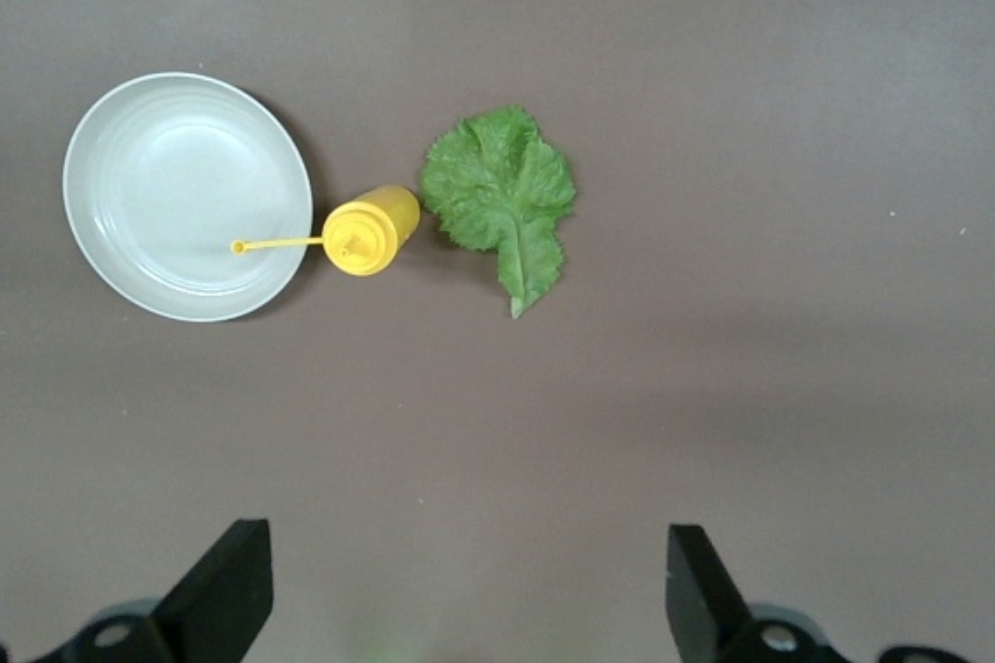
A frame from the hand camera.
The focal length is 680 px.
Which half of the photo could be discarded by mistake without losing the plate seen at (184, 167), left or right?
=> right
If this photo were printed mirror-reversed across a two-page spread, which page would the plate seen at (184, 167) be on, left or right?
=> right
